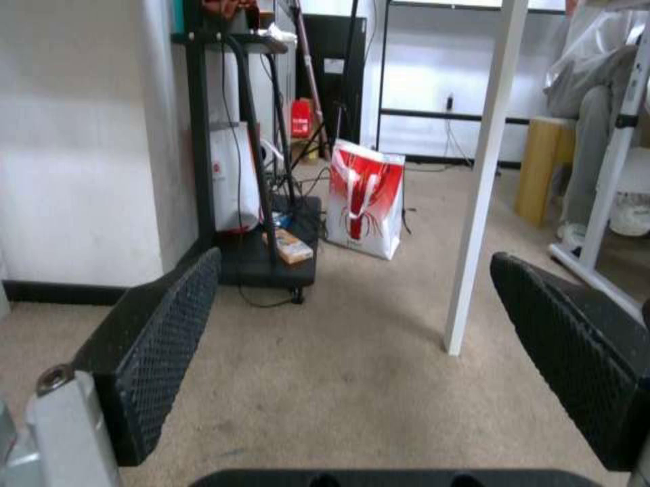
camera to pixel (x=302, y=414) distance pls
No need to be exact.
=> Approx. 2 ft.
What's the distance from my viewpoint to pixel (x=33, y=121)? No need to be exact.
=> Approx. 3 ft.
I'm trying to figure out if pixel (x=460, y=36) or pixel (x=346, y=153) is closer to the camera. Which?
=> Pixel (x=346, y=153).
